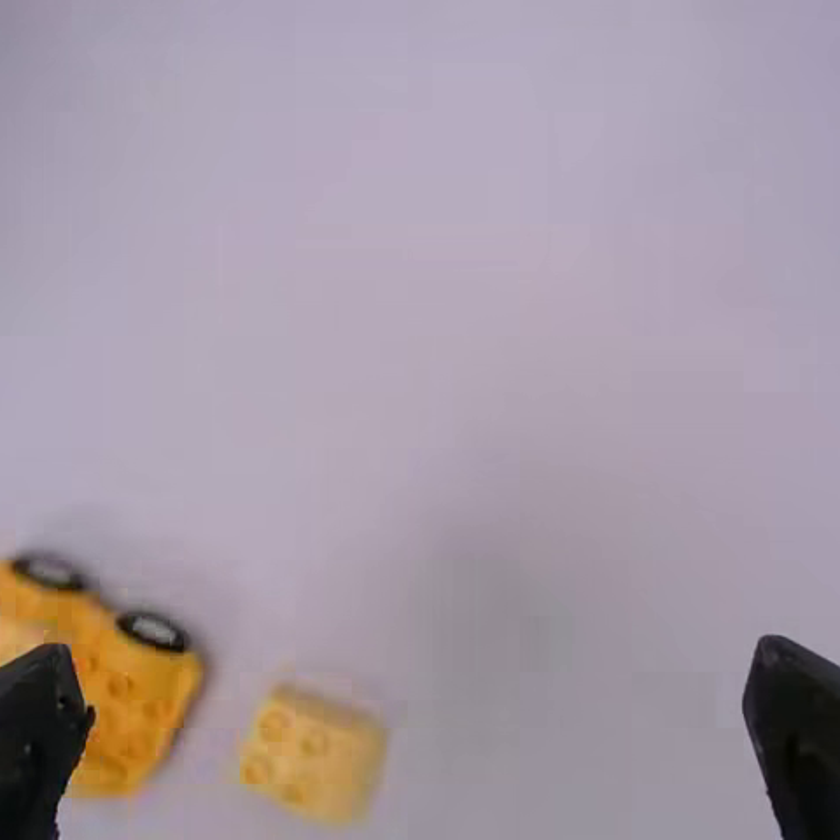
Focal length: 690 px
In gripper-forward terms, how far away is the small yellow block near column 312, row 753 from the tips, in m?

around 0.096 m

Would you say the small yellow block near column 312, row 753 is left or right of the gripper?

left

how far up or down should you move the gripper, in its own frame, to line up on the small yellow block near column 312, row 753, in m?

0.135 m down

